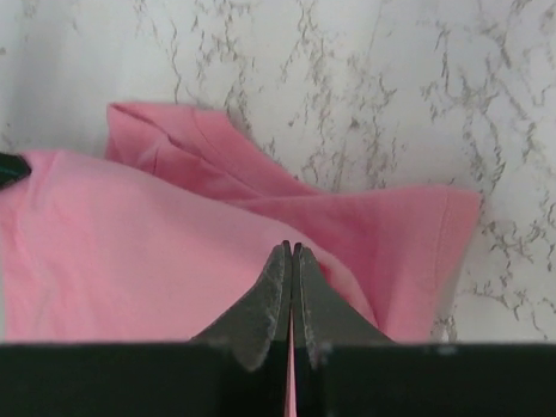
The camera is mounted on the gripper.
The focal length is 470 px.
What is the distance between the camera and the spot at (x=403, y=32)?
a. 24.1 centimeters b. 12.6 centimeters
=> a. 24.1 centimeters
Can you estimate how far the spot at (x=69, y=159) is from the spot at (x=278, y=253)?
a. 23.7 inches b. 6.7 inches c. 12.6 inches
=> b. 6.7 inches
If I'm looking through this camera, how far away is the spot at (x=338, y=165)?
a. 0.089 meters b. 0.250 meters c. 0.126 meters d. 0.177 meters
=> b. 0.250 meters
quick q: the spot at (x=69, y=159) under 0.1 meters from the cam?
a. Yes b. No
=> b. No
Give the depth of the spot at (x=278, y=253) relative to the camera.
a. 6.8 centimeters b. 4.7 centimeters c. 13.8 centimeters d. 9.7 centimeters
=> c. 13.8 centimeters
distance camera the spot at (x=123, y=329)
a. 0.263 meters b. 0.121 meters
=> a. 0.263 meters
